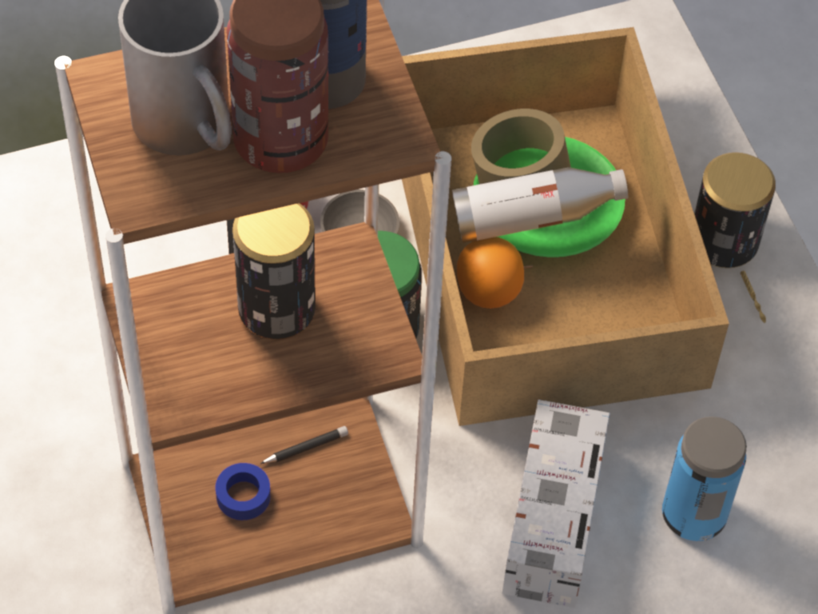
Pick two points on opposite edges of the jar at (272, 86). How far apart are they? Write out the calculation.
Physical size ≈ 6.8 cm
Edge pixels: (230, 86), (327, 86)
Size in pixels = 327 - 230 = 97 px
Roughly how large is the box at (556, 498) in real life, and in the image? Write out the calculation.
Physical size ≈ 19.1 cm
Edge pixels: (538, 601), (574, 406)
Size in pixels = √((574 - 538)² + (601 - 406)²) = 198 px
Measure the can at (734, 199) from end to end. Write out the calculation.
Physical size ≈ 12.5 cm
Edge pixels: (719, 266), (746, 153)
Size in pixels = √((746 - 719)² + (266 - 153)²) = 116 px
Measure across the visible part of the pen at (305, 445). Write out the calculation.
Physical size ≈ 9.1 cm
Edge pixels: (260, 463), (347, 429)
Size in pixels = √((347 - 260)² + (463 - 429)²) = 93 px
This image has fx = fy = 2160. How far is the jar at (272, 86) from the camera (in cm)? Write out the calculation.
Distance = focal length × physical size / size in pixels = 2160 × 6.8 / 97 = 151.4 cm
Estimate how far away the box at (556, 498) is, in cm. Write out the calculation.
Distance = focal length × physical size / size in pixels = 2160 × 19.1 / 198 = 208.4 cm
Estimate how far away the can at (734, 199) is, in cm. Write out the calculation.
Distance = focal length × physical size / size in pixels = 2160 × 12.5 / 116 = 232.8 cm
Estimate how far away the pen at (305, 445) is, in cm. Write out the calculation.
Distance = focal length × physical size / size in pixels = 2160 × 9.1 / 93 = 211.4 cm
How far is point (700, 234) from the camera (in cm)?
223.2
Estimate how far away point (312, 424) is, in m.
2.12
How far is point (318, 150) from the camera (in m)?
1.55
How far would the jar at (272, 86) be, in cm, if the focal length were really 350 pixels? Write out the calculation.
Distance = focal length × physical size / size in pixels = 350 × 6.8 / 97 = 24.5 cm
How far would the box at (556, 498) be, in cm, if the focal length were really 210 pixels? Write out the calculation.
Distance = focal length × physical size / size in pixels = 210 × 19.1 / 198 = 20.3 cm
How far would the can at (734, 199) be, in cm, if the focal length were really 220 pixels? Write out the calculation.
Distance = focal length × physical size / size in pixels = 220 × 12.5 / 116 = 23.7 cm
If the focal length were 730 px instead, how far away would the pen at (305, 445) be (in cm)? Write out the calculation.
Distance = focal length × physical size / size in pixels = 730 × 9.1 / 93 = 71.4 cm
